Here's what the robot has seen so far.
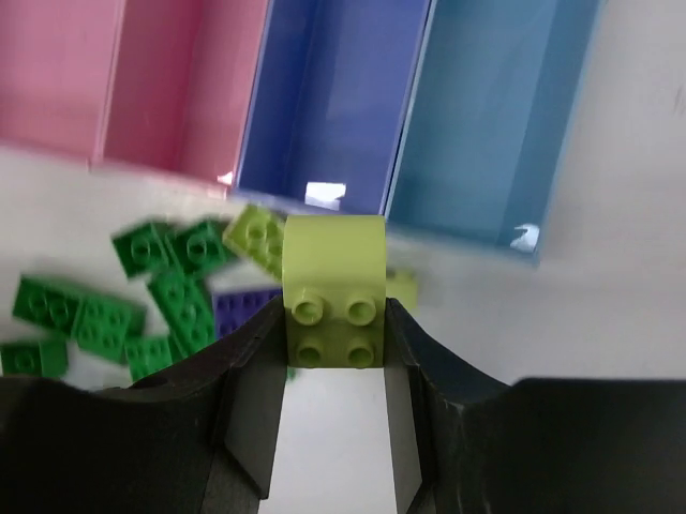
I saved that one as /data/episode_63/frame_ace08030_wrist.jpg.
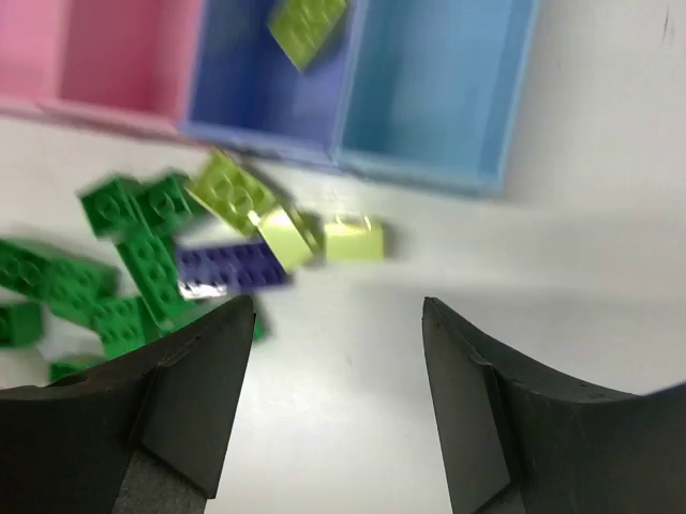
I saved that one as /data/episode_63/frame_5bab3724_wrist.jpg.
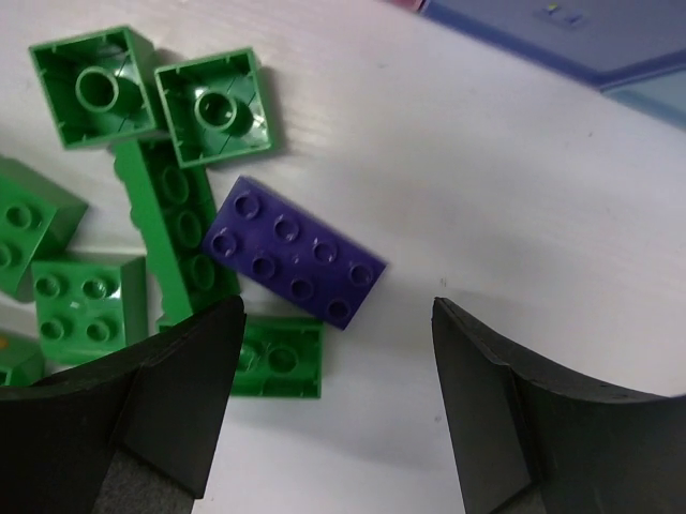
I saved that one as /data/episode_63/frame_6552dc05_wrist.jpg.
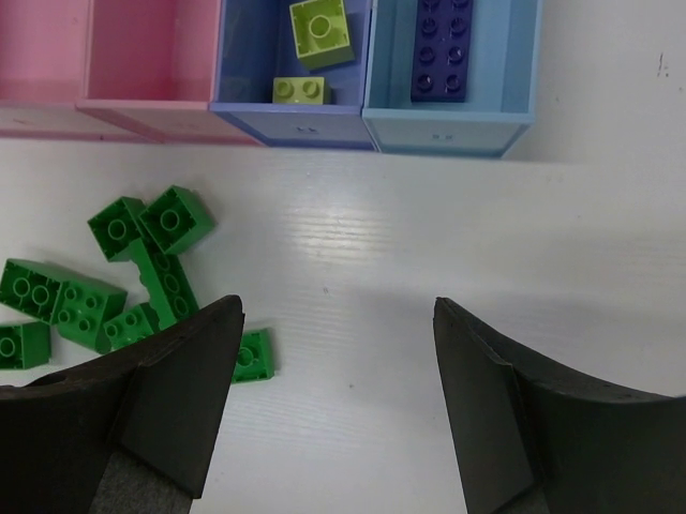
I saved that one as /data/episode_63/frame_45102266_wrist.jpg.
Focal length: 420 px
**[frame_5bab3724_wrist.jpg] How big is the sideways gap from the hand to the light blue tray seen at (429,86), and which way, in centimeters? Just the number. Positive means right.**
+5.0

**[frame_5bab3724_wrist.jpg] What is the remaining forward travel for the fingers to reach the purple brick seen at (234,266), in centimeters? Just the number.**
7.6

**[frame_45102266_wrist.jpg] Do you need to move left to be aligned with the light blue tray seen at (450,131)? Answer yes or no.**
No

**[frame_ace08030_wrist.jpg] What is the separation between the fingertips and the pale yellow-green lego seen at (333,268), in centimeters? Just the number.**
2.5

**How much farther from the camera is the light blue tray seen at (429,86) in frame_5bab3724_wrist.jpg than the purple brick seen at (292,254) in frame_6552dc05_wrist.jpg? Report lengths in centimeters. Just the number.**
9.4

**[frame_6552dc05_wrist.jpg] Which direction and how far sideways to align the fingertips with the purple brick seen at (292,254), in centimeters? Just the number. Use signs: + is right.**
-1.6

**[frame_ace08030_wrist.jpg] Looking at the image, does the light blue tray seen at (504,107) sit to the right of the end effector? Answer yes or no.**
Yes

